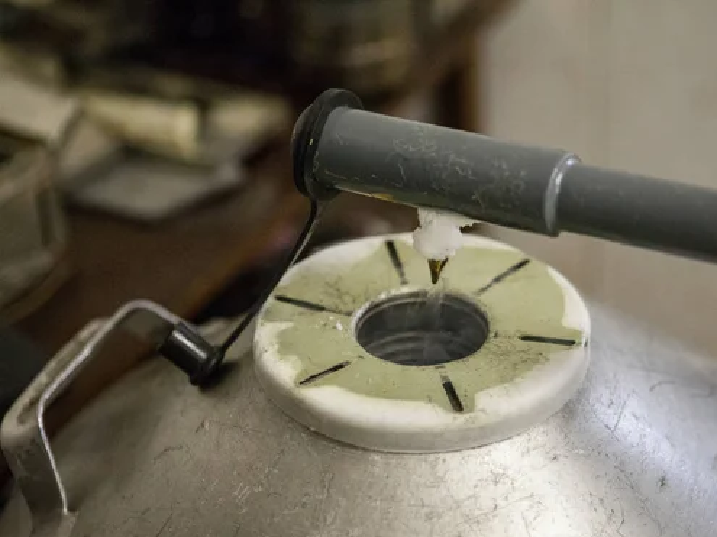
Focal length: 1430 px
Prompt: What's the distance to the spot at pixel [598, 420] from the camera position? (in mm)
Response: About 524 mm

Prompt: For this image, determine the depth of the circular opening. (in mm)
Response: About 573 mm

Prompt: Compute the depth of the spot at pixel [499, 488] in camera coordinates. (in mm)
Response: About 494 mm

Prompt: Estimate the camera's range to the spot at pixel [235, 494]. (in mm)
Response: About 506 mm

Prompt: how far away is the circular opening seen at [422, 329] from the spot at pixel [598, 420]
(in mm)
Response: About 88 mm

